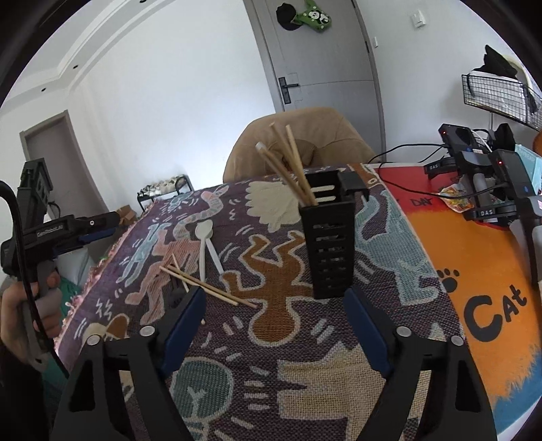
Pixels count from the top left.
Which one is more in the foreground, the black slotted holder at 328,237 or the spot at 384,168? That would be the black slotted holder at 328,237.
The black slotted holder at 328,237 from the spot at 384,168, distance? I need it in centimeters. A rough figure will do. They're about 42 cm apart.
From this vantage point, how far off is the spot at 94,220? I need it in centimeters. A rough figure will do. Its depth is about 17 cm.
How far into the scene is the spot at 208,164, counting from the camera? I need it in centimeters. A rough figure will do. Looks like 187 cm.
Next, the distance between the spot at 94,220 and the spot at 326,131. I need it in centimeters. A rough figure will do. approx 67 cm
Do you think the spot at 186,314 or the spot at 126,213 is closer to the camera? The spot at 186,314.
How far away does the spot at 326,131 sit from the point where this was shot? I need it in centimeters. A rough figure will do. The spot at 326,131 sits about 62 cm away.
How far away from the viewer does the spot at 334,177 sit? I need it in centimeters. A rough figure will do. That's 21 cm.
